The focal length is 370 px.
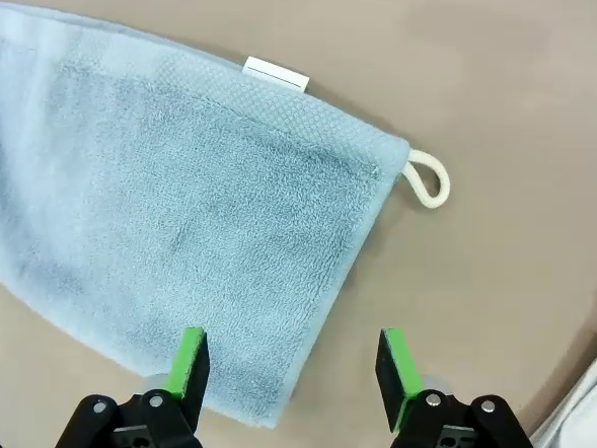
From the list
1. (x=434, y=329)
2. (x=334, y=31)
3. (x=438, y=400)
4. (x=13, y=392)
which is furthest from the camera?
(x=13, y=392)

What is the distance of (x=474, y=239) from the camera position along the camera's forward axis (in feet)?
0.549

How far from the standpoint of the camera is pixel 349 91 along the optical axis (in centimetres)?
16.0

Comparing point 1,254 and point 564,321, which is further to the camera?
point 1,254

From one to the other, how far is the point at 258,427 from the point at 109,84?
0.695 feet

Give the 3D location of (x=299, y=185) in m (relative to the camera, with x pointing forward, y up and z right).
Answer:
(0.169, 0.018, 0.000)

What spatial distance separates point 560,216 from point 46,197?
289 mm

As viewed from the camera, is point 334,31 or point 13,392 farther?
point 13,392

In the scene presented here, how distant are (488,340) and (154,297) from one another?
0.183m

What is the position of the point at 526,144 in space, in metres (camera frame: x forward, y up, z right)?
(0.157, 0.041, 0.114)

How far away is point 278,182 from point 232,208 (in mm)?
25

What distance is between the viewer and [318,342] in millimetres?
183

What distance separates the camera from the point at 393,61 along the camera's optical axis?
0.155 metres

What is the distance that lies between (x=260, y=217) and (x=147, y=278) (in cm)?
7.1

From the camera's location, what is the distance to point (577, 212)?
0.523 ft

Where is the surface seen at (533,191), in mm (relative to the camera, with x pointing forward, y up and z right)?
(160, 18, 120)

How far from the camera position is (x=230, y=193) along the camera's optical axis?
17.1 cm

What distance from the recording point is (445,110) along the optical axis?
158 mm

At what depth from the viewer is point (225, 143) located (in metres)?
0.168

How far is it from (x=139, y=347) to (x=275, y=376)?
0.081m

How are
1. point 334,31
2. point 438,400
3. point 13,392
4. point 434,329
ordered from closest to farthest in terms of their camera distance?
point 438,400 → point 334,31 → point 434,329 → point 13,392

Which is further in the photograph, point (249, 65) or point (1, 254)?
point (1, 254)

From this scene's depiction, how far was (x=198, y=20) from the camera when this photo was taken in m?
0.158
